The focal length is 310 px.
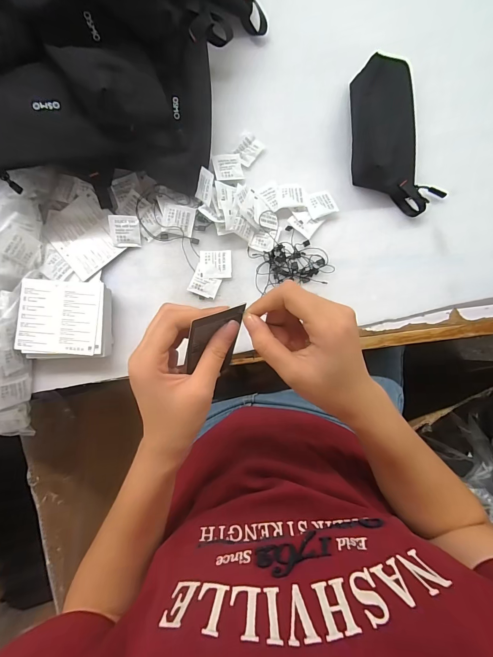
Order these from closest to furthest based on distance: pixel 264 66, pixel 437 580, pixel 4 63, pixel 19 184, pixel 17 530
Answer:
pixel 437 580, pixel 4 63, pixel 19 184, pixel 264 66, pixel 17 530

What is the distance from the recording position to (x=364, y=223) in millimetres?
434

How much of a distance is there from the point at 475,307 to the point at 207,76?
46.7cm

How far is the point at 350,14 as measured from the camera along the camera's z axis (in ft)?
1.51

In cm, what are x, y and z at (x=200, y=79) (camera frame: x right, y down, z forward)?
(-5.8, -31.5, 39.7)

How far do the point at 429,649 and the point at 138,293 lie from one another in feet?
1.40

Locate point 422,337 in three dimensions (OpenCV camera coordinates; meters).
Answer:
(0.242, 0.012, 0.432)

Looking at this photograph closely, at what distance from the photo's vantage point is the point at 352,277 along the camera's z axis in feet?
1.42

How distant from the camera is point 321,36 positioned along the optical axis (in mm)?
454

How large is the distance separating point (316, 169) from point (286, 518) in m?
0.43

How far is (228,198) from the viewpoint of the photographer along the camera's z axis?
41.4cm

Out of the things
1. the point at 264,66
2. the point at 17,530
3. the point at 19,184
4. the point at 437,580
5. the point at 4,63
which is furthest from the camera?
the point at 17,530

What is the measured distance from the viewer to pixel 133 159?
15.91 inches

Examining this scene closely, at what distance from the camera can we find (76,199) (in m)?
0.44

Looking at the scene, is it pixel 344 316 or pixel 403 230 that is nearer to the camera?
pixel 344 316

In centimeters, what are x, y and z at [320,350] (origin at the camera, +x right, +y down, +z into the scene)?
(5.1, 1.5, 21.7)

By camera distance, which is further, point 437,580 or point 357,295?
point 357,295

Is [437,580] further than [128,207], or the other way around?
[128,207]

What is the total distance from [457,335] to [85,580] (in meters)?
0.51

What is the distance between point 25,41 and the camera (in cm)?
32.6

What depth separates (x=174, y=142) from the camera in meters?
0.39

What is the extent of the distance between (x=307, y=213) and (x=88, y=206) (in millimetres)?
305

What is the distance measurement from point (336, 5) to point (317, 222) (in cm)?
33.5
